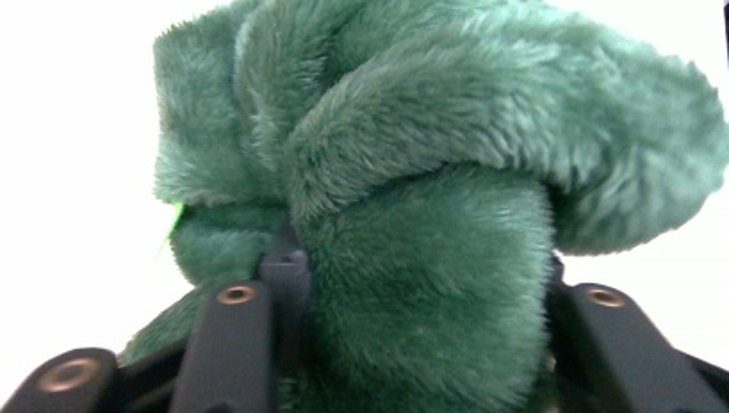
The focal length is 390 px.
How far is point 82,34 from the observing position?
0.493 ft

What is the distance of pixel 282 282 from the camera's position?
3.19 inches

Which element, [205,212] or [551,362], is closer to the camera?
[551,362]

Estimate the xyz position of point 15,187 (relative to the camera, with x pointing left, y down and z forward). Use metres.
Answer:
(0.127, -0.007, 0.138)

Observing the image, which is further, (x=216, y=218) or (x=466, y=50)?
(x=216, y=218)

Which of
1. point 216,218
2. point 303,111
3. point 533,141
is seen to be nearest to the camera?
point 533,141

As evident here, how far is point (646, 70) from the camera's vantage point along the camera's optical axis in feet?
0.222

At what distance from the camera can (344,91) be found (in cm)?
8.1

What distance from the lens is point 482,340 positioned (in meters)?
0.073

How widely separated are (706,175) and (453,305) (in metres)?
0.051

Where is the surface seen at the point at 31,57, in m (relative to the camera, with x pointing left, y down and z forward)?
(0.129, -0.058, 0.148)

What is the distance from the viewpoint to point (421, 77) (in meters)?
0.072

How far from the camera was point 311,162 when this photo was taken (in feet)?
0.273

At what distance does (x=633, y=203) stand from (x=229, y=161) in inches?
3.96

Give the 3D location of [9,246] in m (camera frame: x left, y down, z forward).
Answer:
(0.125, 0.014, 0.134)

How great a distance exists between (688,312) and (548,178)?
0.328ft

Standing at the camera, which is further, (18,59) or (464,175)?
(18,59)

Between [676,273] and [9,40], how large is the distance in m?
0.260

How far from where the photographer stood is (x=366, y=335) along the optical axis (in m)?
0.079

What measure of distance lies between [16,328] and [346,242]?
0.128 m

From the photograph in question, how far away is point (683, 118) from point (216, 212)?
0.114 meters

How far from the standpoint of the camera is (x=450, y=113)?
6.9cm

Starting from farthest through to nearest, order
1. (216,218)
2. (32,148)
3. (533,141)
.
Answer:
(32,148)
(216,218)
(533,141)
